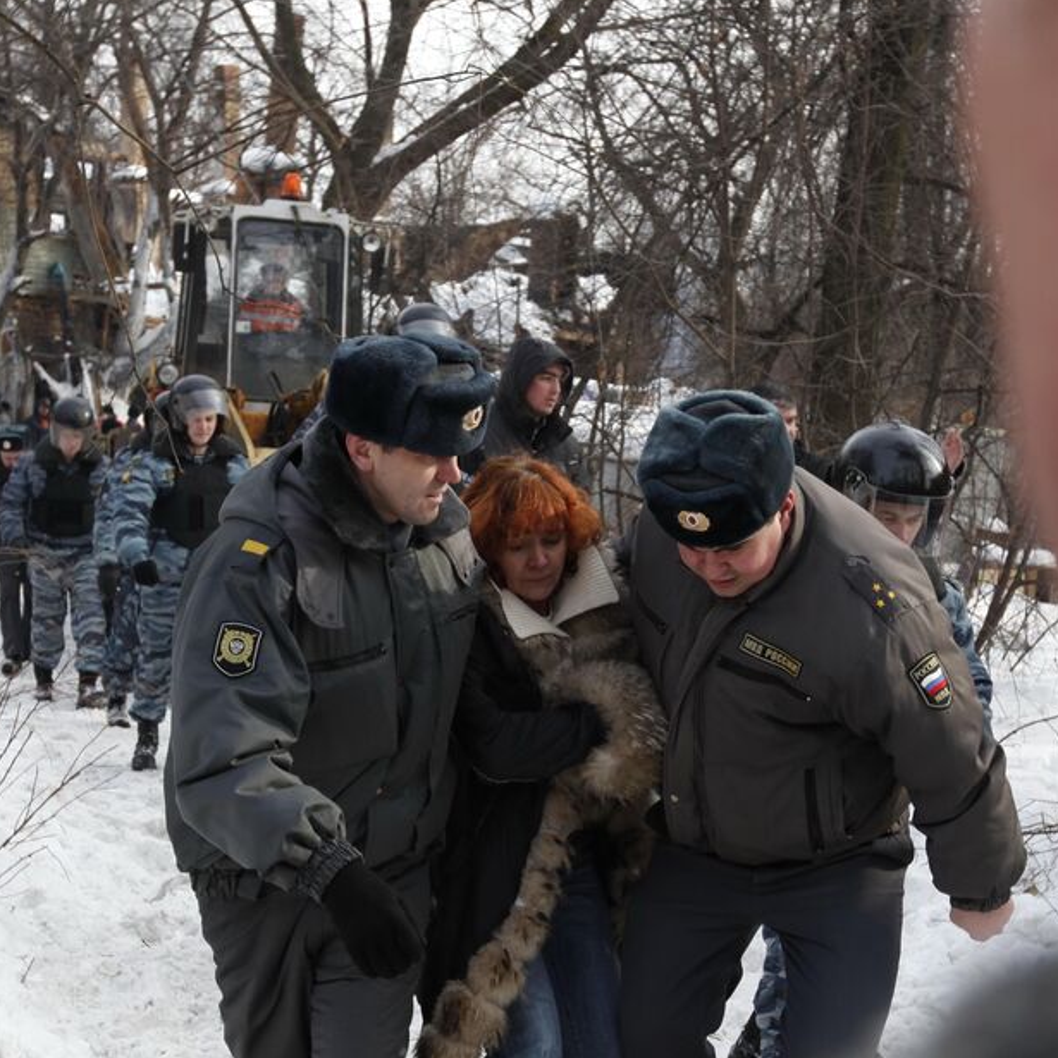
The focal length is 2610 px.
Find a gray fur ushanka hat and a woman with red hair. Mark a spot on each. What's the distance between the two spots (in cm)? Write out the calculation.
Gray fur ushanka hat: pixel (408, 391), depth ≈ 430.2 cm
Woman with red hair: pixel (534, 878), depth ≈ 462.3 cm
Difference in the image plane ≈ 85.0 cm
Depth difference = 462.3 − 430.2 = 32.1 cm
Total distance = √(difference in the image plane² + depth difference²) = √(85.0² + 32.1²) = 90.9 cm
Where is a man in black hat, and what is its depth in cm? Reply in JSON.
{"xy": [326, 805], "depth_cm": 409.4}
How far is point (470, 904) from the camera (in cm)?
464.1
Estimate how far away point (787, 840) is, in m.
4.48
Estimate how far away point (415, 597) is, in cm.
440.2
